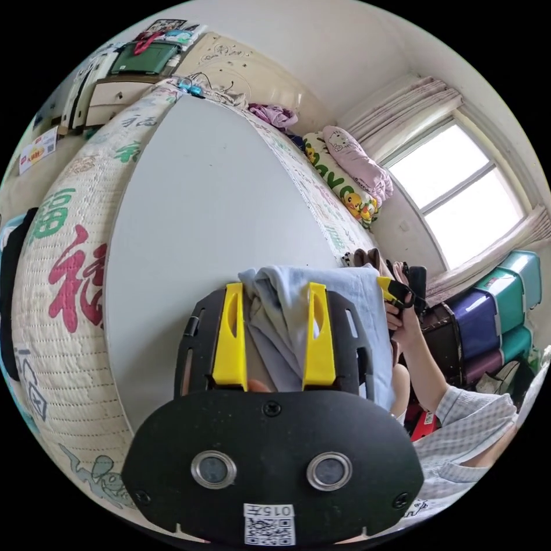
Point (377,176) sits 34 inches from the camera.
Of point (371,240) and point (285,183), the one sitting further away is point (371,240).
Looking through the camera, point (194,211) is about 7 inches away.
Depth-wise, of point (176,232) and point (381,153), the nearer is point (176,232).
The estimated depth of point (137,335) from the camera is 4 inches.
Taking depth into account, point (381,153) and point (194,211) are 76 inches apart.
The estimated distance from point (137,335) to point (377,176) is 53 inches.
